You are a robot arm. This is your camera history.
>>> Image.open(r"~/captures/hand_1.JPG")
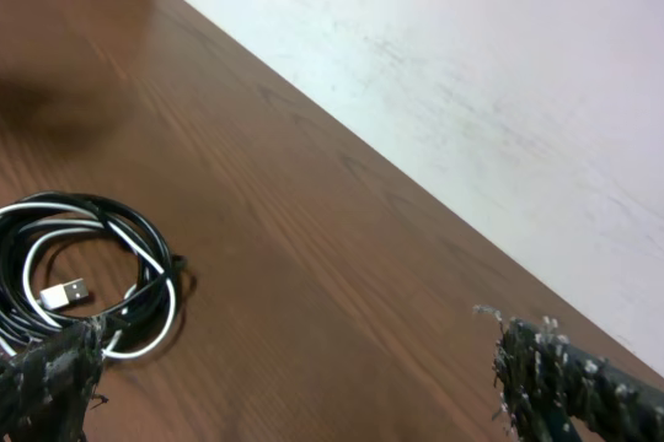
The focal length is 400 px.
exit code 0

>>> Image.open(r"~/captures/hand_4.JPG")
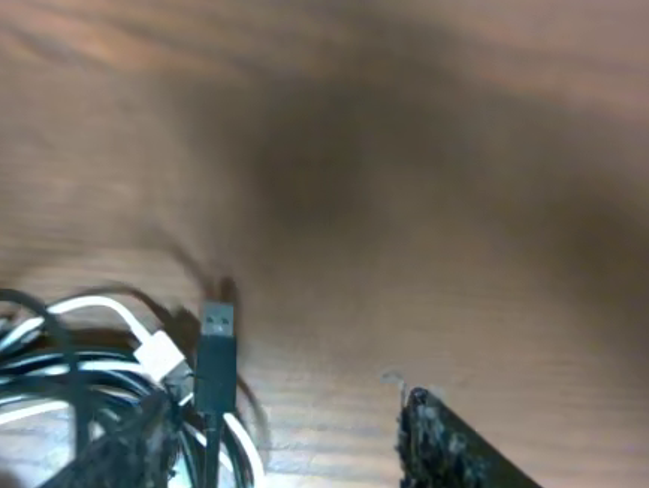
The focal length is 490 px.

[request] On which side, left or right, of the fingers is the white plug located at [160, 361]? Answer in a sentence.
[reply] In the photo, the white plug located at [160, 361] is found to the left of the gripper.
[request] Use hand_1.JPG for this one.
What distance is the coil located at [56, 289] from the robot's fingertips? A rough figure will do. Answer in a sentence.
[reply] The coil located at [56, 289] sits 226 mm from the gripper's fingertips.
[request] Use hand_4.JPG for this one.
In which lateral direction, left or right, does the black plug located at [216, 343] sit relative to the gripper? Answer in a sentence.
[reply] The black plug located at [216, 343] is positioned to the gripper's left.
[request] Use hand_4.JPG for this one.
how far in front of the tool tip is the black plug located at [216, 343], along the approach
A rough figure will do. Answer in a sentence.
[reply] Along the gripper's pointing direction, the black plug located at [216, 343] lies ahead of the fingertips by 81 mm.
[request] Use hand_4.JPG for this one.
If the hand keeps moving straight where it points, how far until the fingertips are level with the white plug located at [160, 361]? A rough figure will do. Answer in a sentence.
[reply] Counting only the direction the gripper points, the white plug located at [160, 361] is ahead of the jaw tips by 77 mm.
